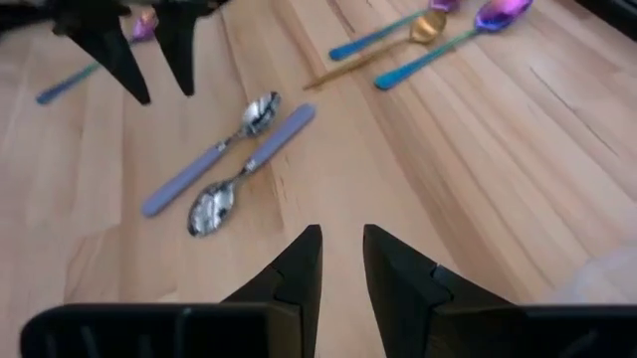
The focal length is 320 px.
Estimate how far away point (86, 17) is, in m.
0.22
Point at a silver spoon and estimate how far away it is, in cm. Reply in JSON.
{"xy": [211, 208], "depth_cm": 27.7}
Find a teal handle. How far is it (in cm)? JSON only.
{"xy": [388, 80], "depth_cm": 33.6}
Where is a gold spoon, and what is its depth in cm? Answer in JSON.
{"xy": [428, 25], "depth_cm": 35.4}
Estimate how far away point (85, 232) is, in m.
0.29
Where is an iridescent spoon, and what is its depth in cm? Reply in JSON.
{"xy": [144, 25], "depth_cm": 43.1}
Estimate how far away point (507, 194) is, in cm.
25.7
